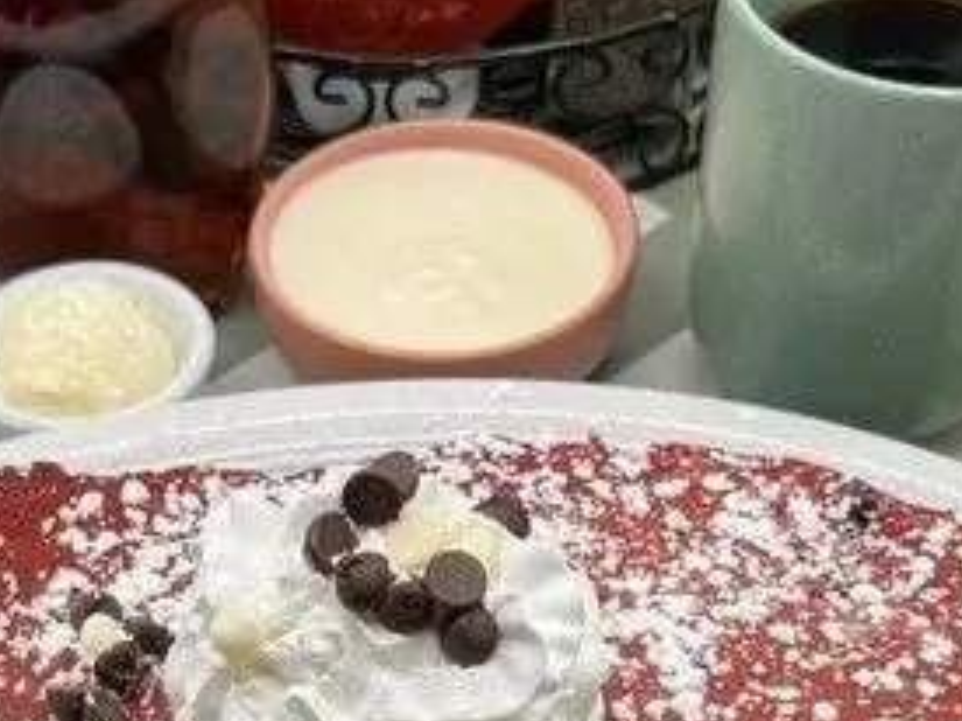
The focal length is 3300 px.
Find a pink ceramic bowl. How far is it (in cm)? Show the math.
Pixel: (498, 358)
Opposite edges: (253, 281), (634, 250)
Size in pixels = √((634 - 253)² + (281 - 250)²) = 382 px
Real size ≈ 9.1 cm
Distance = focal length · real size / size in pixels = 3300 · 9.1 / 382 = 78.6 cm
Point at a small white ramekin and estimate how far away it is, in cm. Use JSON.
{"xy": [120, 274], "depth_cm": 80.2}
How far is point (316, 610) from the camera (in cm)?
64.5
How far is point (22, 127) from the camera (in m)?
0.80
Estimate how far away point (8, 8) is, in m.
0.78
